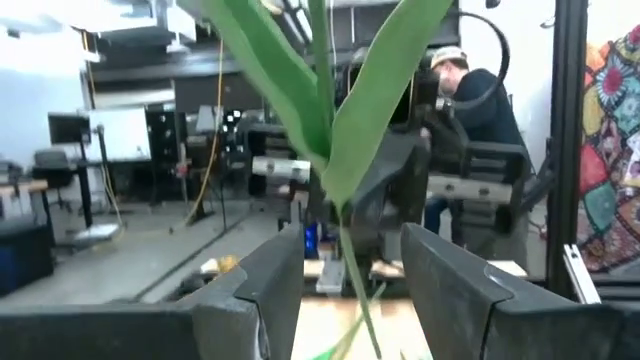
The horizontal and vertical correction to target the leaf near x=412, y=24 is 1 centimetre to the right and 7 centimetres up.
